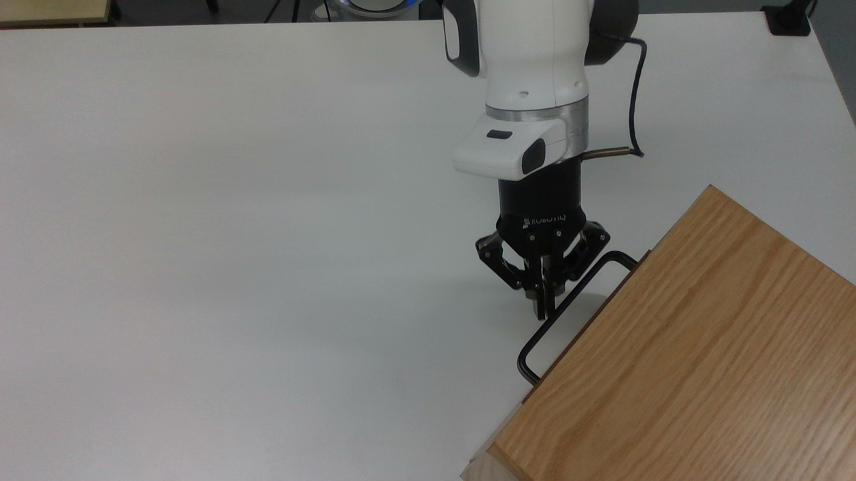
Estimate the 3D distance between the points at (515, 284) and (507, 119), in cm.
17.1
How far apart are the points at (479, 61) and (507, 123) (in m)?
0.073
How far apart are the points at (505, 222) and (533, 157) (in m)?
0.097
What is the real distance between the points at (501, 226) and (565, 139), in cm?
10.8
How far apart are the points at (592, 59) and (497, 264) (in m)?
0.220
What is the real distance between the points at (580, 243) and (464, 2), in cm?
25.2
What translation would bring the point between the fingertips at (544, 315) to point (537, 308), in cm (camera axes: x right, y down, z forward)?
-0.9, -0.9, -1.4
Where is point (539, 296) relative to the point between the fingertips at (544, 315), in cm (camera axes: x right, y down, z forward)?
-0.9, -2.2, -2.4
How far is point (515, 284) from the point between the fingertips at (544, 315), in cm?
6.0
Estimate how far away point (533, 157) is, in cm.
47.5
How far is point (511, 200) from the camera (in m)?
0.536
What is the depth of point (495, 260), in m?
0.572
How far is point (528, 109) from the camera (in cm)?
48.0
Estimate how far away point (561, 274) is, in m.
0.583
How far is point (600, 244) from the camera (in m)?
0.572
